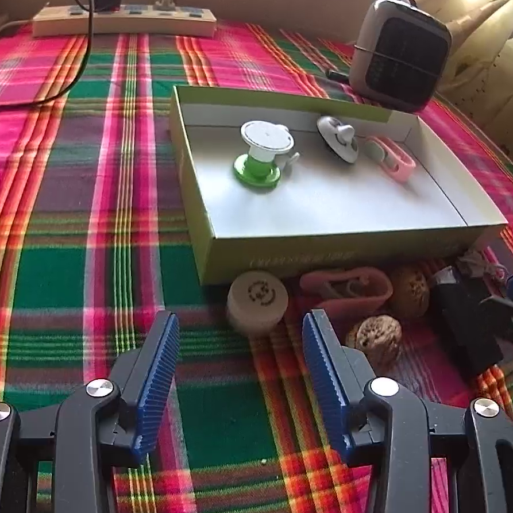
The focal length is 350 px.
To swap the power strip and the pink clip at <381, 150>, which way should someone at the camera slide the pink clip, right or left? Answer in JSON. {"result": "left"}
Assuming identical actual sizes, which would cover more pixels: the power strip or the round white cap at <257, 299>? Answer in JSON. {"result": "the round white cap"}
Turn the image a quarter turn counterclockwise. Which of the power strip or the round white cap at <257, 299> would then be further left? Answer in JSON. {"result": "the power strip"}
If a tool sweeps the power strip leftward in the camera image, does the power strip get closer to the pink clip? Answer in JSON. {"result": "no"}
